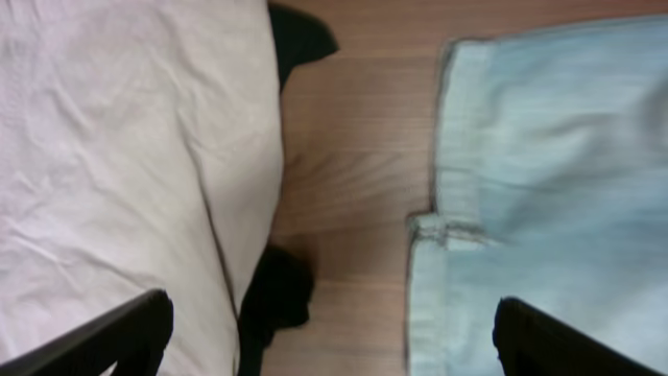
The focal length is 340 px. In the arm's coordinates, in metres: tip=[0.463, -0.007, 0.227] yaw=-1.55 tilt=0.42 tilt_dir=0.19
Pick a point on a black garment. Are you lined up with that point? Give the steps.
Black garment: pixel (305, 42)
Spot straight below the gripper: (351, 212)
Offset right in the picture ≈ -0.046 m
Offset up in the picture ≈ 0.160 m
Picture right, in the arm's axes = (cos(yaw), sin(yaw)) = (cos(-1.55), sin(-1.55)) = (0.021, -1.000)
Picture up, in the arm's axes = (-sin(yaw), cos(yaw)) = (1.000, 0.021)
Move = offset right × picture right + offset up × picture up = -0.046 × (0.021, -1.000) + 0.160 × (1.000, 0.021) = (0.159, 0.049) m
Goal = tip + move = (0.463, -0.007) + (0.159, 0.049) = (0.622, 0.042) m
Distance to move = √(0.159² + 0.049²) = 0.166 m
Lined up (within 0.02 m)? 0.166 ≥ 0.02, so no
